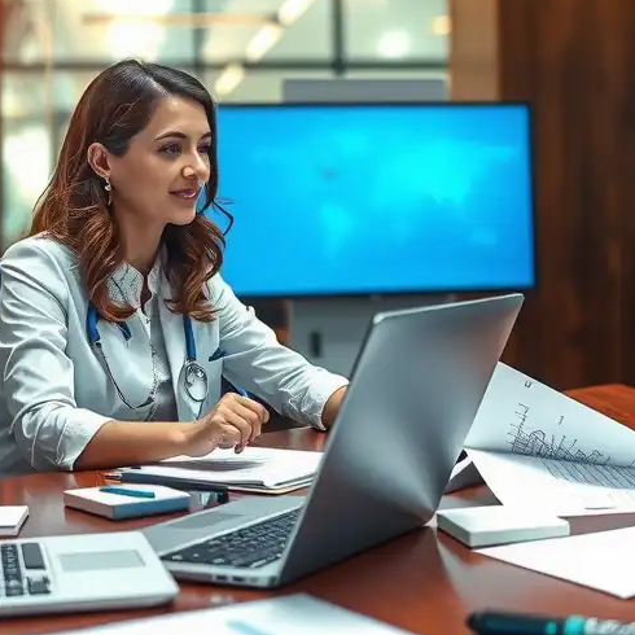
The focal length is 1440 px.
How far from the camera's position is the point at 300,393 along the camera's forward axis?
2181 mm

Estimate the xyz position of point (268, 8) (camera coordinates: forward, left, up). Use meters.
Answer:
(6.99, 0.24, 1.51)

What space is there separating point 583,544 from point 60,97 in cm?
502

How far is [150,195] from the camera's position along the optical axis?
2.26 m

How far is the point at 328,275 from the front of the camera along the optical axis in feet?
10.1

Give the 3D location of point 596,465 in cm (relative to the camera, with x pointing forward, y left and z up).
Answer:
(161, -31, -17)

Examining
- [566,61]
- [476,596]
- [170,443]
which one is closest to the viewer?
[476,596]

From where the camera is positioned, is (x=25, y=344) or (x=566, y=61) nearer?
(x=25, y=344)

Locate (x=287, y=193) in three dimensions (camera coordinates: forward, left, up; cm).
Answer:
(305, 6, 26)

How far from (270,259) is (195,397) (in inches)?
35.6

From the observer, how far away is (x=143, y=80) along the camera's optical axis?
7.55 feet

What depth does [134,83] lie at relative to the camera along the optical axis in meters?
2.30

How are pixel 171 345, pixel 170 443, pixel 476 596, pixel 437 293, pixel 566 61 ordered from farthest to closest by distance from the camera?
pixel 566 61, pixel 437 293, pixel 171 345, pixel 170 443, pixel 476 596

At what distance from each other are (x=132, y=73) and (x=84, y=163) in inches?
6.4

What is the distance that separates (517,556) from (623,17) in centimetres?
381

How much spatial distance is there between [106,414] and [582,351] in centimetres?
284

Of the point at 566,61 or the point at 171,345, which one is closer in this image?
the point at 171,345

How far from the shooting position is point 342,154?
10.1ft

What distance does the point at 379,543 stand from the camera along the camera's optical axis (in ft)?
4.14

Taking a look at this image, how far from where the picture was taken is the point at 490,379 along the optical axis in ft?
4.73

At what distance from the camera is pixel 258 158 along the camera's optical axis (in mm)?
3033

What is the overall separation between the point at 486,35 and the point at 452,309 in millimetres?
3752

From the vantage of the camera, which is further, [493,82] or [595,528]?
[493,82]
